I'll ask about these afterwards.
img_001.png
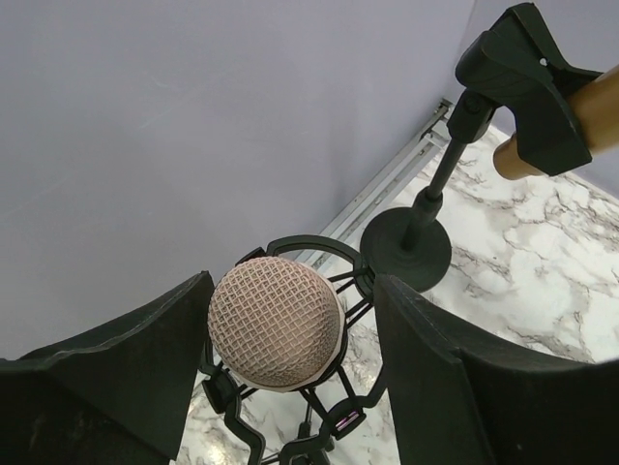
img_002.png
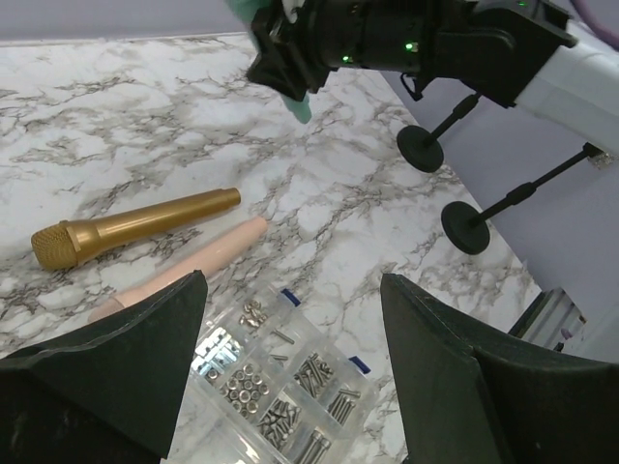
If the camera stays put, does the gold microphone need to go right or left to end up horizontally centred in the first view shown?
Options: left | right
left
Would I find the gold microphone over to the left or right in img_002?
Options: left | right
left
